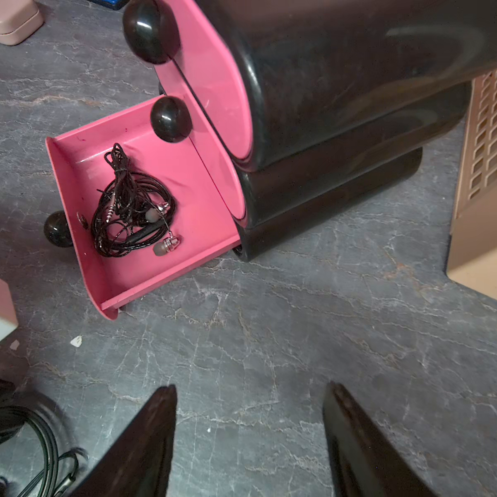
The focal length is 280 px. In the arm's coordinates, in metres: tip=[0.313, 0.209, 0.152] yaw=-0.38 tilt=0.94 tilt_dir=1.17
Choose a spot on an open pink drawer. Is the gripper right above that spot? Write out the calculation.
Open pink drawer: pixel (198, 180)
Where the gripper would land: (241, 400)
Gap right in the image ≈ -0.048 m
Gap up in the image ≈ 0.189 m
Image right, in the arm's axes = (cos(yaw), sin(yaw)) = (cos(-0.38), sin(-0.38)) = (0.929, -0.371)
Image up, in the arm's axes = (-sin(yaw), cos(yaw)) = (0.371, 0.929)
Move = gap right × image right + gap up × image up = -0.048 × (0.929, -0.371) + 0.189 × (0.371, 0.929) = (0.026, 0.193) m
New position = tip + move = (0.313, 0.209) + (0.026, 0.193) = (0.339, 0.402) m
Distance to move = √(0.026² + 0.193²) = 0.195 m
Lined up (within 0.02 m)? 0.195 ≥ 0.02, so no
